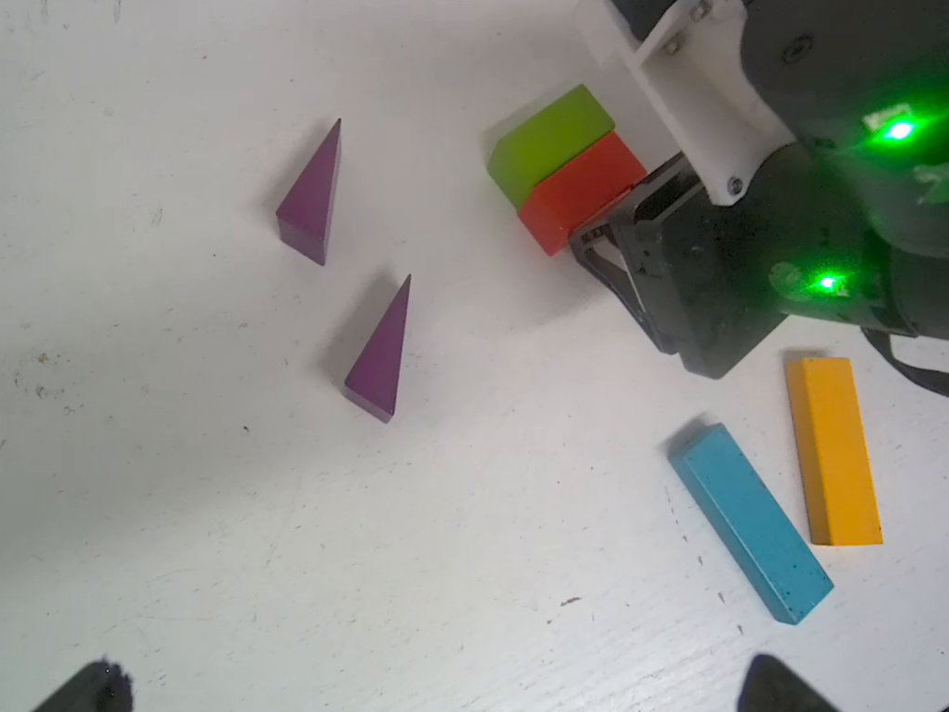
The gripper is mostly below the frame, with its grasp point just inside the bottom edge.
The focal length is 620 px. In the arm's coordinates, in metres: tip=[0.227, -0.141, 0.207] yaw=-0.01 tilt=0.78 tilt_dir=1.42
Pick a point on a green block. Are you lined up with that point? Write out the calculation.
Green block: at (570, 123)
Spot straight below the gripper: (376, 595)
Offset right in the picture ≈ 0.096 m
Offset up in the picture ≈ 0.218 m
Picture right, in the arm's axes = (cos(yaw), sin(yaw)) = (cos(-0.01), sin(-0.01)) = (1.000, -0.010)
Picture up, in the arm's axes = (-sin(yaw), cos(yaw)) = (0.010, 1.000)
Move = offset right × picture right + offset up × picture up = 0.096 × (1.000, -0.010) + 0.218 × (0.010, 1.000) = (0.098, 0.217) m
Target = tip + move = (0.227, -0.141) + (0.098, 0.217) = (0.325, 0.076) m
Length of the move = √(0.098² + 0.217²) = 0.238 m
Lined up (within 0.02 m)? 0.238 ≥ 0.02, so no
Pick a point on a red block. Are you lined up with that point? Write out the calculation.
Red block: at (602, 173)
Spot straight below the gripper: (376, 595)
Offset right in the picture ≈ 0.111 m
Offset up in the picture ≈ 0.192 m
Picture right, in the arm's axes = (cos(yaw), sin(yaw)) = (cos(-0.01), sin(-0.01)) = (1.000, -0.010)
Picture up, in the arm's axes = (-sin(yaw), cos(yaw)) = (0.010, 1.000)
Move = offset right × picture right + offset up × picture up = 0.111 × (1.000, -0.010) + 0.192 × (0.010, 1.000) = (0.113, 0.191) m
Target = tip + move = (0.227, -0.141) + (0.113, 0.191) = (0.340, 0.050) m
Length of the move = √(0.113² + 0.191²) = 0.222 m
Lined up (within 0.02 m)? 0.222 ≥ 0.02, so no
